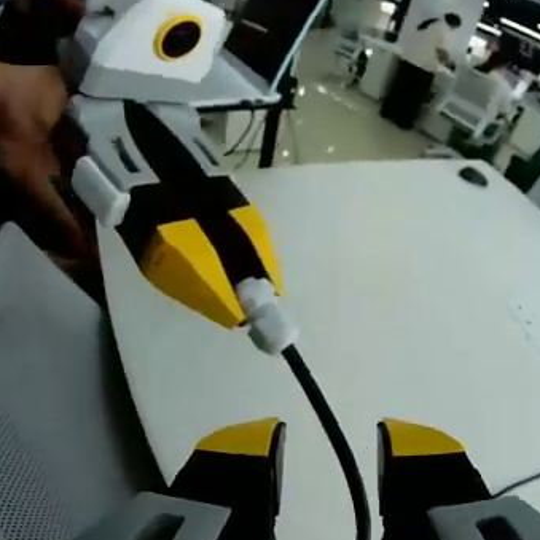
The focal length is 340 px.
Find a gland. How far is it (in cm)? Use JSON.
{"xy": [271, 322], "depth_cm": 13.2}
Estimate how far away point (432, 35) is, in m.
2.77
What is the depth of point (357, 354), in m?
0.40
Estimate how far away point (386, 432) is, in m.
0.09
